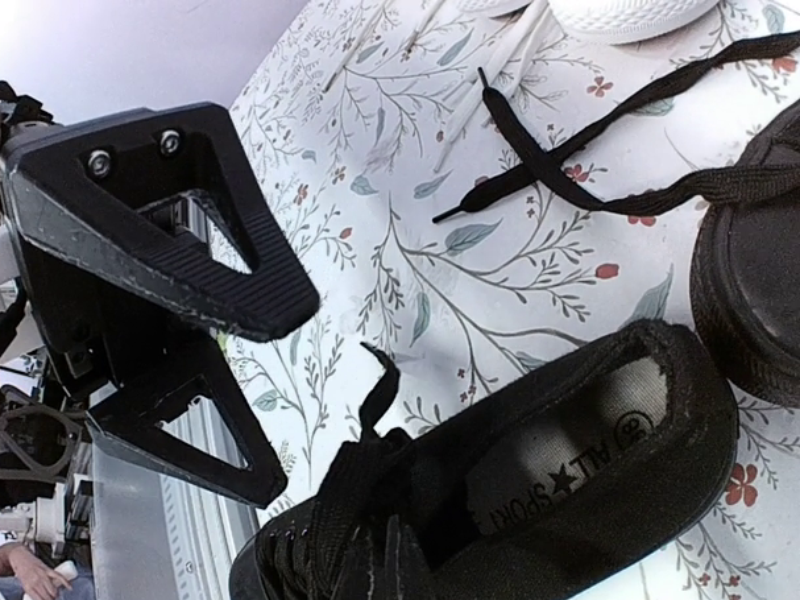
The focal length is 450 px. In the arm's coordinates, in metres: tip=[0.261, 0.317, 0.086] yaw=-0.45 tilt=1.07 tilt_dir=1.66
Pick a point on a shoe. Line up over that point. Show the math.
Shoe: pixel (631, 421)
Spot straight below the gripper: (516, 521)
Gap right in the image ≈ 0.044 m
Gap up in the image ≈ 0.027 m
Image right, in the arm's axes = (cos(yaw), sin(yaw)) = (cos(-0.45), sin(-0.45)) = (0.900, -0.435)
Image up, in the arm's axes = (-sin(yaw), cos(yaw)) = (0.435, 0.900)
Move = gap right × image right + gap up × image up = 0.044 × (0.900, -0.435) + 0.027 × (0.435, 0.900) = (0.051, 0.005) m
New position = tip + move = (0.261, 0.317) + (0.051, 0.005) = (0.312, 0.322) m
Length of the move = √(0.051² + 0.005²) = 0.051 m
Lined up before the move (within 0.02 m)? 0.051 ≥ 0.02, so no
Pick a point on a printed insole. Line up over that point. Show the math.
Printed insole: pixel (541, 464)
Spot straight below the gripper: (516, 521)
Gap right in the image ≈ 0.011 m
Gap up in the image ≈ 0.018 m
Image right, in the arm's axes = (cos(yaw), sin(yaw)) = (cos(-0.45), sin(-0.45)) = (0.900, -0.435)
Image up, in the arm's axes = (-sin(yaw), cos(yaw)) = (0.435, 0.900)
Move = gap right × image right + gap up × image up = 0.011 × (0.900, -0.435) + 0.018 × (0.435, 0.900) = (0.018, 0.011) m
New position = tip + move = (0.261, 0.317) + (0.018, 0.011) = (0.279, 0.328) m
Length of the move = √(0.018² + 0.011²) = 0.021 m
Lined up before the move (within 0.02 m)? 0.021 ≥ 0.02, so no
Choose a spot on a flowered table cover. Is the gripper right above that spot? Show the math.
Flowered table cover: pixel (479, 297)
Spot straight below the gripper: (516, 521)
Gap right in the image ≈ -0.017 m
Gap up in the image ≈ 0.094 m
Image right, in the arm's axes = (cos(yaw), sin(yaw)) = (cos(-0.45), sin(-0.45)) = (0.900, -0.435)
Image up, in the arm's axes = (-sin(yaw), cos(yaw)) = (0.435, 0.900)
Move = gap right × image right + gap up × image up = -0.017 × (0.900, -0.435) + 0.094 × (0.435, 0.900) = (0.026, 0.092) m
New position = tip + move = (0.261, 0.317) + (0.026, 0.092) = (0.287, 0.409) m
Length of the move = √(0.026² + 0.092²) = 0.096 m
Lined up (within 0.02 m)? 0.096 ≥ 0.02, so no
